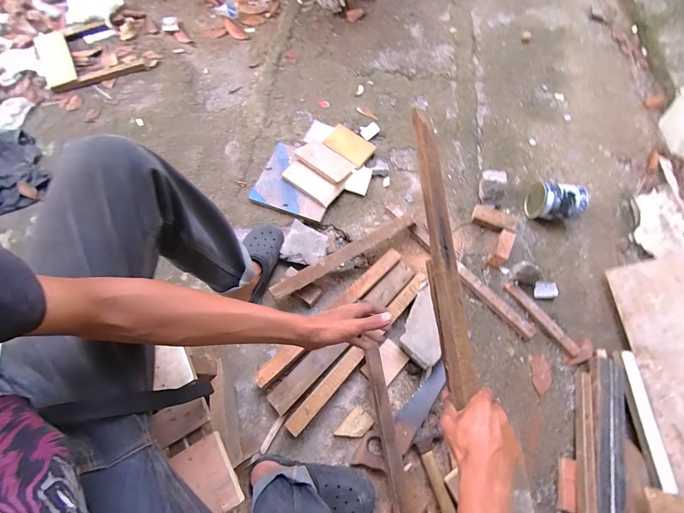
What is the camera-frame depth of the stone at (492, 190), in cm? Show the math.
Opposite edges: (493, 169), (493, 206)
Real size across the view ≈ 11.9 cm
Apparent size = 206 - 169 = 37 px
Focal length ≈ 300 px
Distance = focal length * real size / apparent size = 300 * 11.9 / 37 = 96.5 cm
